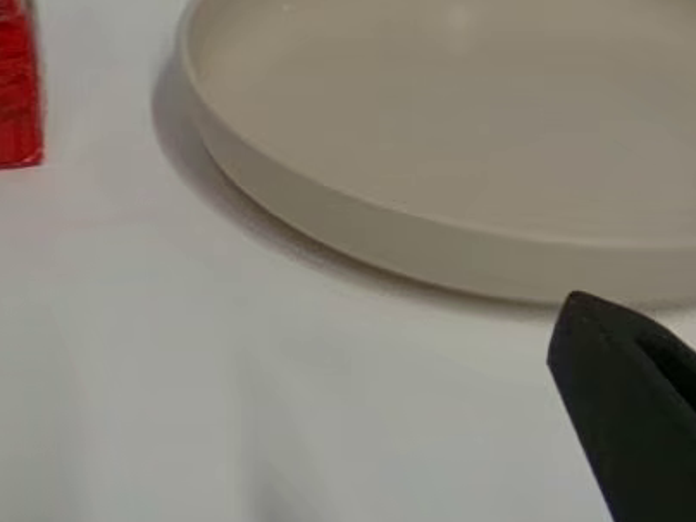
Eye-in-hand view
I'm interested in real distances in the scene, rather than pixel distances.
The distance from the spot at pixel (633, 131) to the spot at pixel (52, 505) is 232 mm.
From the lens, the spot at pixel (297, 493) is about 246 mm away.
Subtracting the depth of the spot at pixel (52, 505) from that of the spot at pixel (633, 131) gives 153 mm.
The range from the camera to the spot at pixel (436, 87) is 399 mm.
